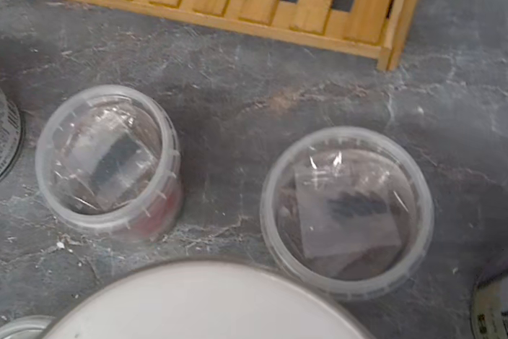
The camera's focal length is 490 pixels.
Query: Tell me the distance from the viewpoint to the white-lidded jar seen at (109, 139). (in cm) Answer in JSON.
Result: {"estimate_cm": 23.8}
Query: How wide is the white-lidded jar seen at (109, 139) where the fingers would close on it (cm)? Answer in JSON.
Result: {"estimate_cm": 7.0}
